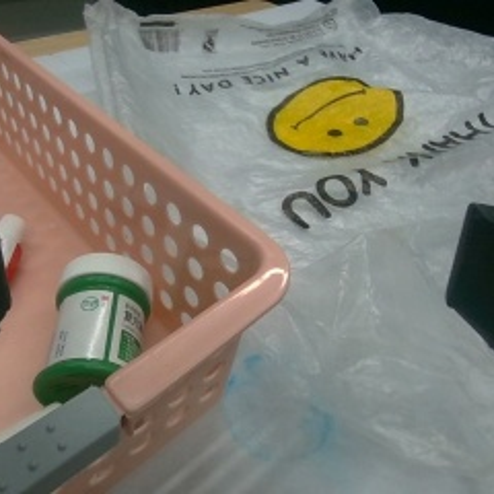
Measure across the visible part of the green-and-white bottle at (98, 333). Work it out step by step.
Actual size ~ 3.3 cm
Edges: (55, 322), (141, 345)
Size in the image = sqrt((141 - 55)**2 + (345 - 322)**2) = 89 px
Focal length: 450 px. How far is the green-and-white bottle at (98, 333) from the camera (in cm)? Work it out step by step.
Depth = focal length * actual size / size in the image = 450 * 3.3 / 89 = 16.7 cm
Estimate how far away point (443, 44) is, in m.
0.48
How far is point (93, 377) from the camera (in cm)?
15.4
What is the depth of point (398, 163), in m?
0.33
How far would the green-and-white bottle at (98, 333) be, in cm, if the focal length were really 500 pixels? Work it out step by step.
Depth = focal length * actual size / size in the image = 500 * 3.3 / 89 = 18.5 cm
